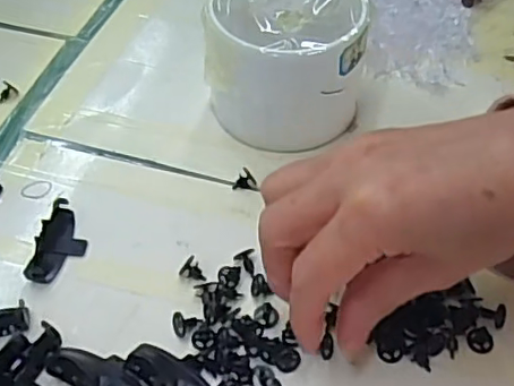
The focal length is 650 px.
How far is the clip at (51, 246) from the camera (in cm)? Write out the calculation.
Endpoints: (67, 200), (34, 282)
Actual size ≈ 4.3 cm
Size in the image = √((67 - 34)² + (282 - 200)²) = 88 px
Depth = focal length · actual size / size in the image = 650 · 4.3 / 88 = 31.8 cm
